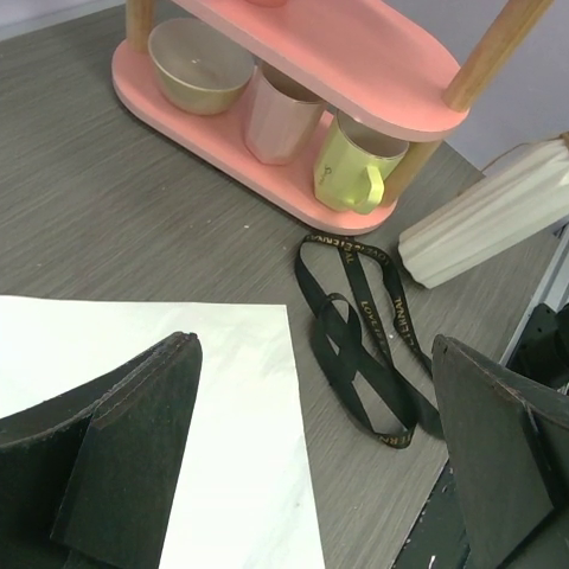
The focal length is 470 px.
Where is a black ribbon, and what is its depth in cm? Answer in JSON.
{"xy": [408, 403], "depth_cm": 49.9}
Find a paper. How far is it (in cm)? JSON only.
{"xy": [244, 512], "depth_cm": 40.0}
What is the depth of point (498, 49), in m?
0.401
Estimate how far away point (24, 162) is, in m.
0.479
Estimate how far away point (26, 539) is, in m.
0.064
